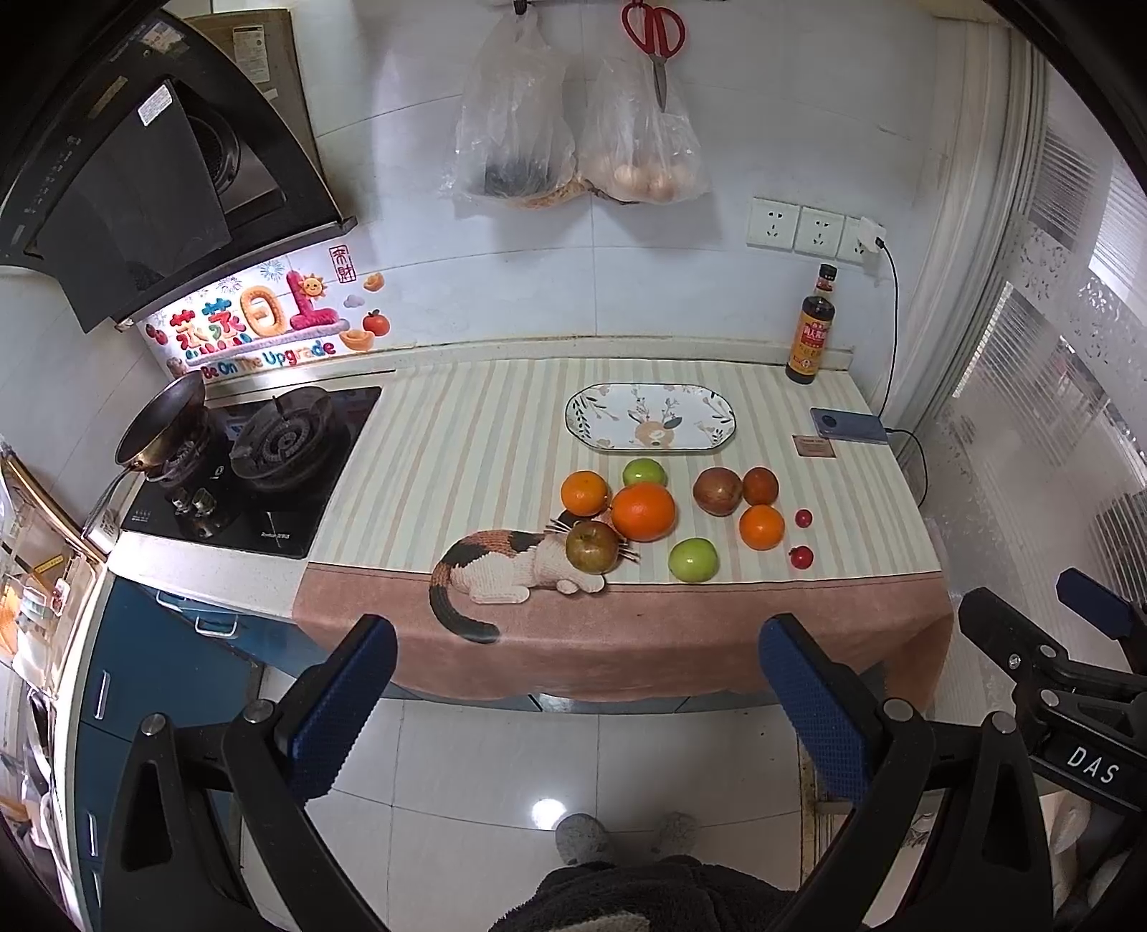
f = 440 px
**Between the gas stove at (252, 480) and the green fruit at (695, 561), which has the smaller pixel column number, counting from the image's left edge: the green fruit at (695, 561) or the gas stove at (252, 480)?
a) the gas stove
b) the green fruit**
a

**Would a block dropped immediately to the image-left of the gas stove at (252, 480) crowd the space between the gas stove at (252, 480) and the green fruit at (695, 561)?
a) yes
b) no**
b

